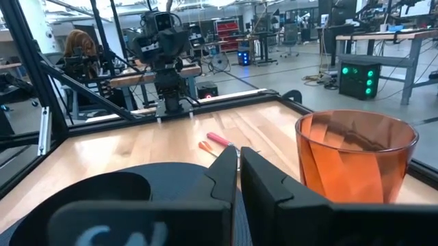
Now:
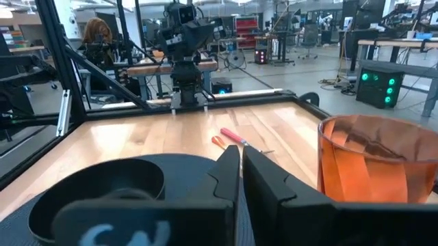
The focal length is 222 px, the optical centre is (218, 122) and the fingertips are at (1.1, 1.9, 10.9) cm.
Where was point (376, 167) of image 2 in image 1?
[351, 159]
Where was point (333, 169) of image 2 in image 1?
[312, 165]
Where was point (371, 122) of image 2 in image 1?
[346, 116]
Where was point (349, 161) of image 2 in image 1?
[326, 156]
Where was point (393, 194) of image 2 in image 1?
[370, 185]
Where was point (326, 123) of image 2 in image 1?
[303, 120]
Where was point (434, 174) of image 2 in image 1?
[404, 161]
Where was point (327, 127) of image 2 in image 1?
[304, 124]
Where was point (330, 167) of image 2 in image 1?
[309, 163]
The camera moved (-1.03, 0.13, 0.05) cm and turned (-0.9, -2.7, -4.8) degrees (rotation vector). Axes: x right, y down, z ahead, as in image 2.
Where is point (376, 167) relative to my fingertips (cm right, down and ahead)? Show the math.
Match in image 1: (351, 159)
Lens distortion: small
Without the rotation = (351, 159) rotated by (0.9, 2.7, 4.8) degrees = (362, 168)
Shift in x = 362 − 376 = -14 px
Pixels from centre = 362 − 218 = 144 px
Depth = (focal length × move right − pixels from centre × move ahead) / shift = (222 × (-1.03) − 144 × 0.05) / (-14) = (-228.66 − 7.2) / (-14) = -235.86 / (-14) = 16.8 cm
Right of the camera ≈ 12.1 cm
Down from the camera ≈ 3.4 cm
From the fingertips = (right, down, depth) − fingertips = (12.1, 3.4, 16.8) − (1.1, 1.9, 10.9) = (11.0, 1.5, 5.9) cm
Between the fingers? no
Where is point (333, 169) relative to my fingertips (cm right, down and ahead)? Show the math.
Match in image 1: (312, 165)
Lens distortion: small
Without the rotation = (312, 165) rotated by (0.9, 2.7, 4.8) degrees = (320, 171)
Shift in x = 320 − 333 = -13 px
Pixels from centre = 320 − 218 = 102 px
Depth = (focal length × move right − pixels from centre × move ahead) / shift = (222 × (-1.03) − 102 × 0.05) / (-13) = (-228.66 − 5.1) / (-13) = -233.76 / (-13) = 18.0 cm
Right of the camera = (x − centre x) × depth / focal length = (333 − 218) × 18.0 / 222 = 9.3 cm
Down from the camera = (y − centre y) × depth / focal length = (169 − 122) × 18.0 / 222 = 3.8 cm
From the fingertips = (right, down, depth) − fingertips = (9.3, 3.8, 18.0) − (1.1, 1.9, 10.9) = (8.2, 1.9, 7.1) cm
Between the fingers? no
